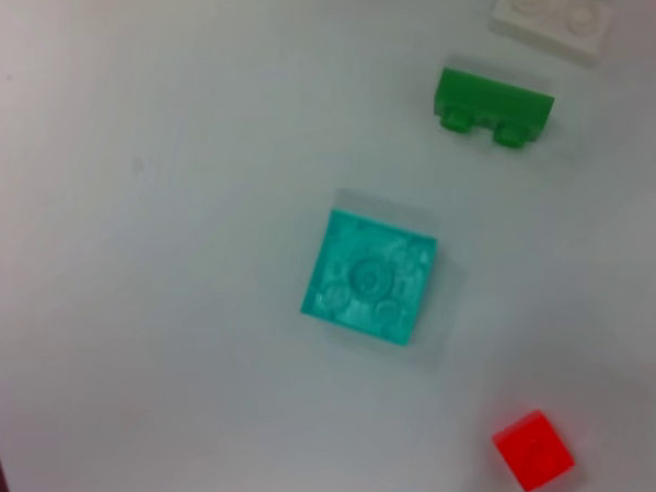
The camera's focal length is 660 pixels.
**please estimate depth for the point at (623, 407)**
About 18.5 centimetres.

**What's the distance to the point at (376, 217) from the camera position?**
About 19.9 centimetres.

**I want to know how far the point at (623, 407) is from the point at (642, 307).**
About 2.8 centimetres.

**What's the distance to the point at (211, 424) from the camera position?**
About 19.9 centimetres.

